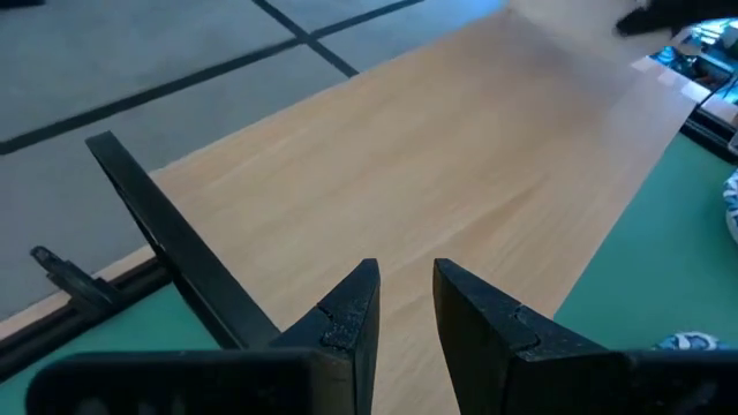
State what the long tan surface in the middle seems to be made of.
It seems to be made of wood or a wood-look laminate, judging by its light grain.

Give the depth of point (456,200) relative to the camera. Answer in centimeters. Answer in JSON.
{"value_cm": 23.1}

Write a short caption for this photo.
Black gripper over a light wood-toned surface

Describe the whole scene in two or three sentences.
A black two-fingered gripper reaches in from the bottom of the view, above a flat, light wood-toned surface that runs diagonally across the scene. Green areas lie on either side of its near end, with black bar-like parts at the left and a grey floor crossed by dark lines at the upper left. Blue-and-white patterned items are partly visible at the right, and the top right corner is cluttered and blurry.

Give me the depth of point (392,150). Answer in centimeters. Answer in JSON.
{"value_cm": 24.4}

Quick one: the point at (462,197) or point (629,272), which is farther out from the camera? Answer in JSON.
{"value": "point (629,272)"}

